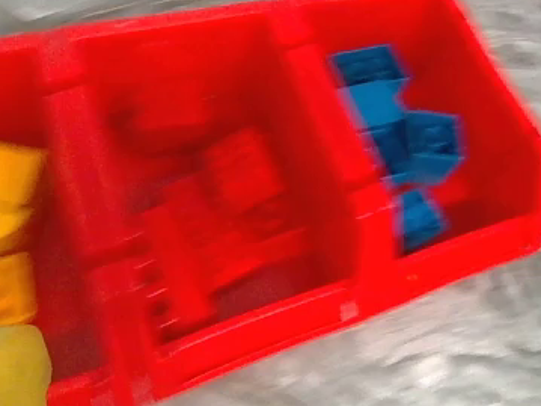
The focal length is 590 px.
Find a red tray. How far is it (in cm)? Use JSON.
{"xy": [130, 337], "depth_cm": 24.4}
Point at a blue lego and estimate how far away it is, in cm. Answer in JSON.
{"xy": [366, 65], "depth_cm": 40.6}
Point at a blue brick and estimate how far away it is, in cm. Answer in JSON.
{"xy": [431, 130], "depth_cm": 36.9}
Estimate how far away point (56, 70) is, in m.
0.28
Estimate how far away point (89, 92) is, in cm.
28.0
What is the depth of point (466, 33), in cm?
37.1
